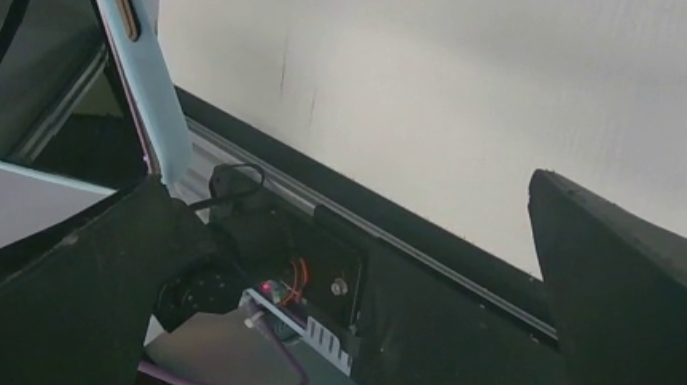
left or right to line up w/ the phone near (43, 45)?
left
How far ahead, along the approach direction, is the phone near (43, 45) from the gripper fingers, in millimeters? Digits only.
30
